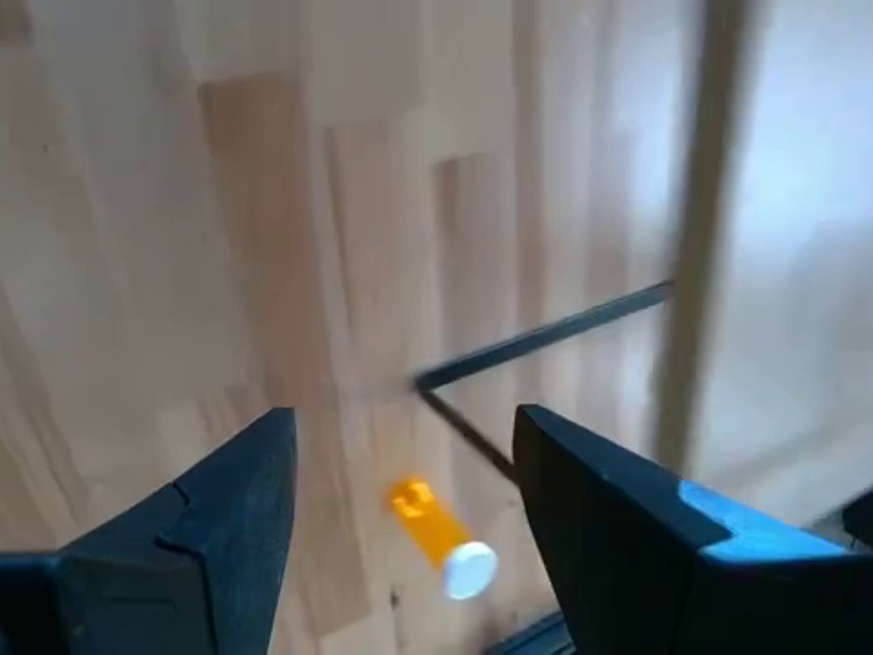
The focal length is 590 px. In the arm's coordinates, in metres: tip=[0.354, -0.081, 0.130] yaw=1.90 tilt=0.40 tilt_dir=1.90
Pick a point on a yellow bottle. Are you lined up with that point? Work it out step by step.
Yellow bottle: at (462, 557)
Where the gripper would land: (247, 260)
Gap right in the image ≈ 0.075 m
Gap up in the image ≈ -0.128 m
Image right, in the arm's axes = (cos(yaw), sin(yaw)) = (cos(1.90), sin(1.90)) = (-0.323, 0.946)
Image up, in the arm's axes = (-sin(yaw), cos(yaw)) = (-0.946, -0.323)
Move = gap right × image right + gap up × image up = 0.075 × (-0.323, 0.946) + (-0.128) × (-0.946, -0.323) = (0.097, 0.112) m
New position = tip + move = (0.354, -0.081) + (0.097, 0.112) = (0.451, 0.031) m
Distance to move = √(0.097² + 0.112²) = 0.148 m
Lined up (within 0.02 m)? 0.148 ≥ 0.02, so no
